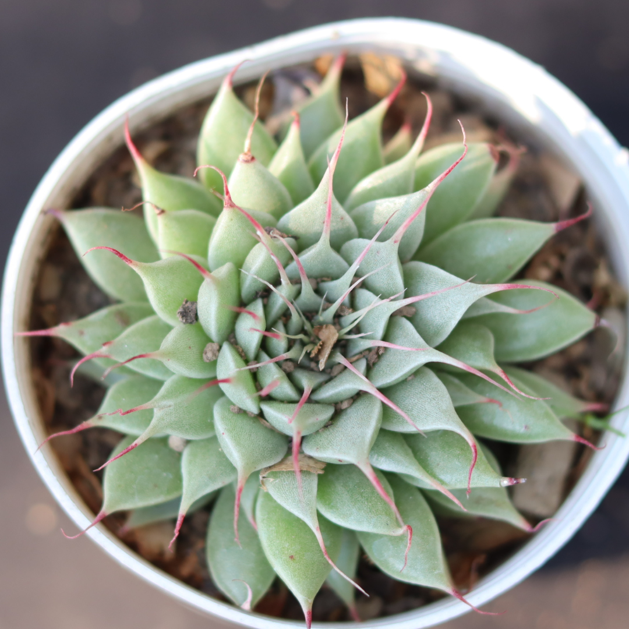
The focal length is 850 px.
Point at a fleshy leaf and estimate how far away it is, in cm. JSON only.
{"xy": [489, 247], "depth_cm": 13.4}
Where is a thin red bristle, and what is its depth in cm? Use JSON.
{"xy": [430, 193], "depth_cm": 11.9}
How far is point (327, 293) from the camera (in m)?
0.123
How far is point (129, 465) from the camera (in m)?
0.130
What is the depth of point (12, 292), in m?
0.144
